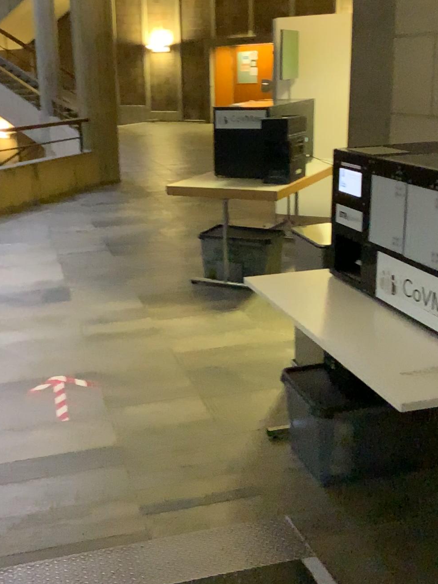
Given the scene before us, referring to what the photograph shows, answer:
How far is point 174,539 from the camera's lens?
2.44 metres

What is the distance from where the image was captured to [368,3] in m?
3.78

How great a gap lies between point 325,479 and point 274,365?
3.76 ft

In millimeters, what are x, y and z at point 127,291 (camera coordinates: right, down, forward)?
(-636, -1, 4927)

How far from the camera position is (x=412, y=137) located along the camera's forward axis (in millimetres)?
3797

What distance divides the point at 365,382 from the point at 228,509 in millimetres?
904

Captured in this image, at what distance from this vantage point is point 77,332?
14.1ft

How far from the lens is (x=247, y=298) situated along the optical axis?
15.7ft

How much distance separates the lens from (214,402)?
136 inches

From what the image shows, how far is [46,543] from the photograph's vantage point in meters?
2.43

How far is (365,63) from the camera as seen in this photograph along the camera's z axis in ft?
12.7

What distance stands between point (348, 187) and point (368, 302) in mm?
446

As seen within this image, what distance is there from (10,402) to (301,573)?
176 centimetres

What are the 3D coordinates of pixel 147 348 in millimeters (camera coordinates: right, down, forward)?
(-407, 322, 4053)

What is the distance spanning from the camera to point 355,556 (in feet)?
7.73

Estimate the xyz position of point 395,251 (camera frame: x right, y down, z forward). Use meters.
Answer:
(0.59, -0.14, 2.42)

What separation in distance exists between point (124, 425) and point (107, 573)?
1.00 m
